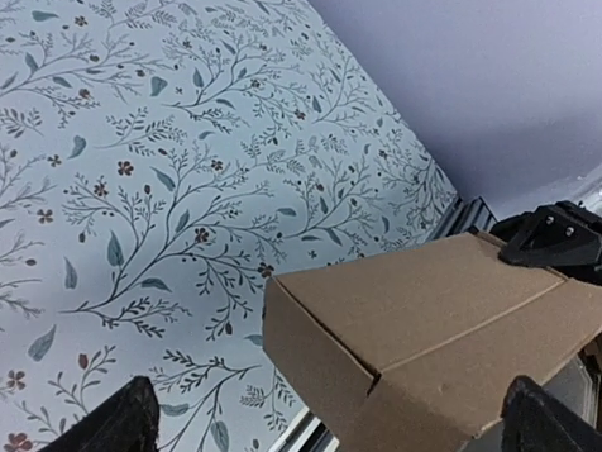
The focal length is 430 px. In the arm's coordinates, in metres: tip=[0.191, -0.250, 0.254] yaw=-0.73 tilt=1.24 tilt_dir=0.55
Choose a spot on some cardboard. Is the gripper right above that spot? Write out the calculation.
Cardboard: pixel (402, 346)
Where the gripper would land: (103, 436)
Offset right in the picture: about 0.069 m
Offset up in the picture: about 0.039 m
Picture right, in the arm's axes = (cos(yaw), sin(yaw)) = (cos(-0.73), sin(-0.73)) = (0.745, -0.667)
Picture up, in the arm's axes = (-sin(yaw), cos(yaw)) = (0.667, 0.745)
Move = offset right * picture right + offset up * picture up = 0.069 * (0.745, -0.667) + 0.039 * (0.667, 0.745) = (0.077, -0.017) m
Target = tip + move = (0.191, -0.250) + (0.077, -0.017) = (0.268, -0.267) m
Distance to move = sqrt(0.077^2 + (-0.017)^2) = 0.079 m
Lined up (within 0.02 m)? 0.079 >= 0.02, so no
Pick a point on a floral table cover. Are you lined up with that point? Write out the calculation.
Floral table cover: pixel (158, 137)
Where the gripper would land: (103, 436)
Offset right in the picture: about -0.019 m (measured in the arm's xy plane; from this camera angle, the point appears right of the landing spot)
Offset up in the picture: about 0.285 m
Picture right, in the arm's axes = (cos(yaw), sin(yaw)) = (cos(-0.73), sin(-0.73)) = (0.745, -0.667)
Picture up, in the arm's axes = (-sin(yaw), cos(yaw)) = (0.667, 0.745)
Move = offset right * picture right + offset up * picture up = -0.019 * (0.745, -0.667) + 0.285 * (0.667, 0.745) = (0.176, 0.225) m
Target = tip + move = (0.191, -0.250) + (0.176, 0.225) = (0.367, -0.025) m
Distance to move = sqrt(0.176^2 + 0.225^2) = 0.286 m
Lined up (within 0.02 m)? 0.286 >= 0.02, so no
